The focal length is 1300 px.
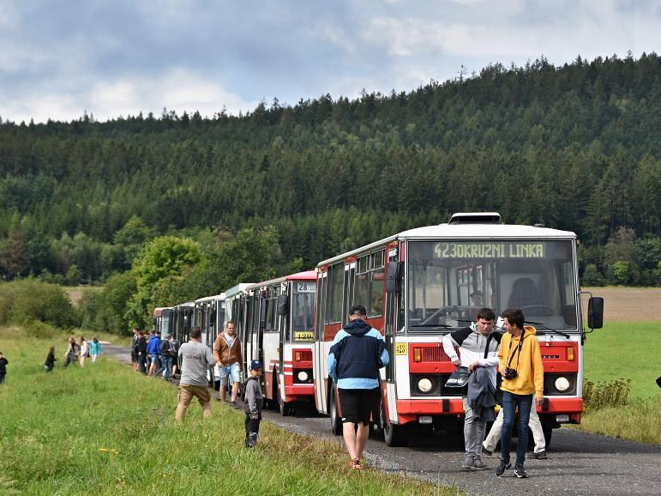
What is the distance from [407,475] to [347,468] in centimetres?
77

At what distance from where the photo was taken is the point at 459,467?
15618mm

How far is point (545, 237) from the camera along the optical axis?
1832cm

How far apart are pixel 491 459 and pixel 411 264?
305cm

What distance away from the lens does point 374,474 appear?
40.6ft

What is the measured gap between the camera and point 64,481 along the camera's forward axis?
12.4 metres

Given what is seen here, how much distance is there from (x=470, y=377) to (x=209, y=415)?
6250mm

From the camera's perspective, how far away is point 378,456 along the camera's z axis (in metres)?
17.1

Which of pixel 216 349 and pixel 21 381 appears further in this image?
pixel 21 381

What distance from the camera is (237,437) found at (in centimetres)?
1679

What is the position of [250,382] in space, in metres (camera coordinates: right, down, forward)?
(-1.03, 1.73, 16.71)

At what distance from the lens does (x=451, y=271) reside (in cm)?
1817

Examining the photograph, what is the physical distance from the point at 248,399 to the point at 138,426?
2.70 metres

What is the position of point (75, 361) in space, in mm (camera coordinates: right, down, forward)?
(-13165, 5880, 67459)

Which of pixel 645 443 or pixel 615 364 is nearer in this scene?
pixel 645 443

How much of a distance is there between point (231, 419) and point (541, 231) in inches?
246

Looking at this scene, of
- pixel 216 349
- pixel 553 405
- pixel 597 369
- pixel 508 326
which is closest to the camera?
pixel 508 326

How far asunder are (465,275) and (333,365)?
4253 mm

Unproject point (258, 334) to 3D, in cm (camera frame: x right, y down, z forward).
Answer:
(-181, 217, 3262)

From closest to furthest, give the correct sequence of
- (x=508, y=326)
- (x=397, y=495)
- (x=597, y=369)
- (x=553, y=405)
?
(x=397, y=495) < (x=508, y=326) < (x=553, y=405) < (x=597, y=369)

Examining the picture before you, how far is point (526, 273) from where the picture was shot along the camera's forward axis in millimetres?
18137

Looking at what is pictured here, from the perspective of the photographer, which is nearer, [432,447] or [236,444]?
[236,444]

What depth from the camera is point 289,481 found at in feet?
36.7
